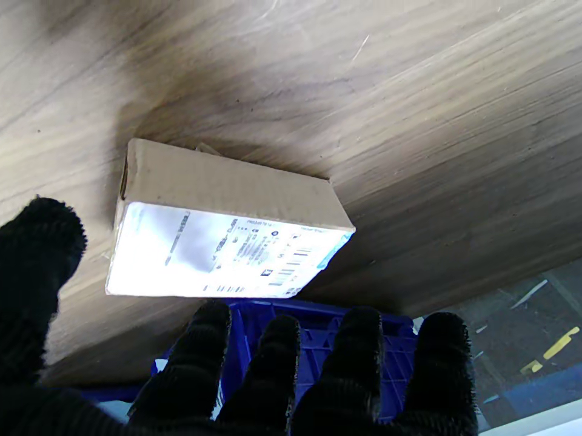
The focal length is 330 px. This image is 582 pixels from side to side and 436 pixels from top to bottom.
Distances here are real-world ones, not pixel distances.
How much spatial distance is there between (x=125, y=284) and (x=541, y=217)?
0.36 m

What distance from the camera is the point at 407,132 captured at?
0.668ft

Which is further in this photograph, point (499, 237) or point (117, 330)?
point (499, 237)

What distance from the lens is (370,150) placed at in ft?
0.68

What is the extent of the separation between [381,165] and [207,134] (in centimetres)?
11.3

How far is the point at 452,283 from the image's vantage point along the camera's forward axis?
40.1 cm

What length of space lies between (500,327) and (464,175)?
0.32 m

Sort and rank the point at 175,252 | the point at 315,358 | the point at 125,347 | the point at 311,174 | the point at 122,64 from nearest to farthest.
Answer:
the point at 122,64 → the point at 175,252 → the point at 311,174 → the point at 315,358 → the point at 125,347

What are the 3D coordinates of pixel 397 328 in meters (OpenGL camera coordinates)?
(0.122, -0.128, -0.394)

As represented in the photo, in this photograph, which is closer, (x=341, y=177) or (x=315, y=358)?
(x=341, y=177)

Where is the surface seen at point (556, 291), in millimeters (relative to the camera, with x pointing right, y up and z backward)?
(339, -95, -454)

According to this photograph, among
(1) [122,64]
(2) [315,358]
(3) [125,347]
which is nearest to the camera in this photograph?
(1) [122,64]

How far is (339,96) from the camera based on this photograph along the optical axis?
0.566ft

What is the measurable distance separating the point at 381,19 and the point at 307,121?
0.06 meters

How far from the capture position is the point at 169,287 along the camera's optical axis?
6.92 inches

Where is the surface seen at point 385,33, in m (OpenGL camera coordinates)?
(0.042, 0.083, -0.155)

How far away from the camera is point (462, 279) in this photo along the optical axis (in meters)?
0.40

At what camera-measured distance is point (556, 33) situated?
0.18 m

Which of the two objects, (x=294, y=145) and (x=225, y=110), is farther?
(x=294, y=145)

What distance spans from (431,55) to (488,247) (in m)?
0.25

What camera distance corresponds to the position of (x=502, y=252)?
0.37 metres

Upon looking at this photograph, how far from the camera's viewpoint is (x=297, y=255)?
7.33 inches

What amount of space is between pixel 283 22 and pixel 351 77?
0.147 feet
